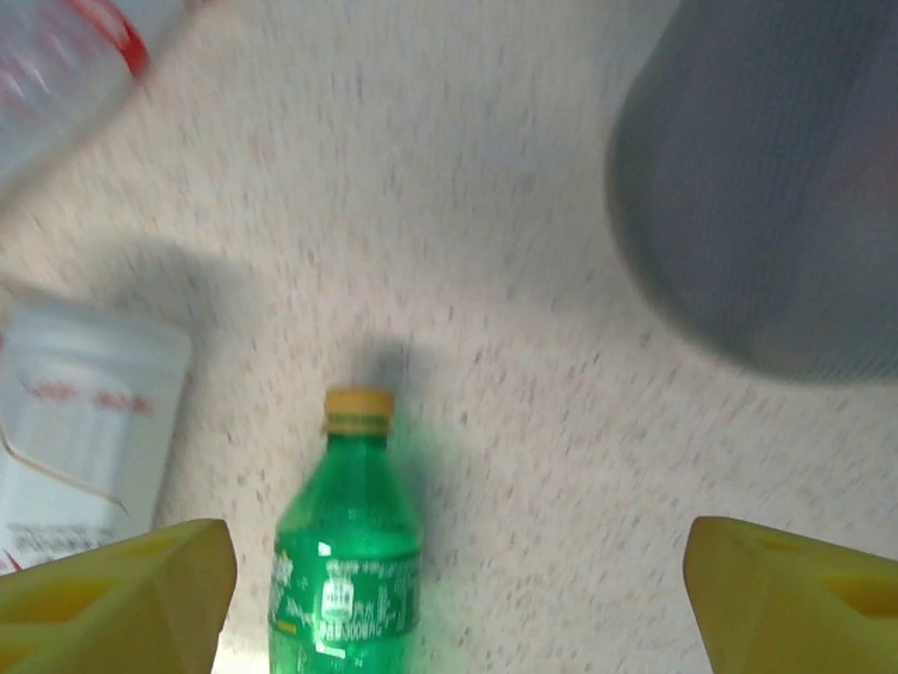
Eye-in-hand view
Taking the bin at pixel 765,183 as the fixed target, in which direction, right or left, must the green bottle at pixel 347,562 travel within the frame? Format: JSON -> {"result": "right"}
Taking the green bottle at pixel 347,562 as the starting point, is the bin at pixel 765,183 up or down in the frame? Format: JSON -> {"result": "up"}
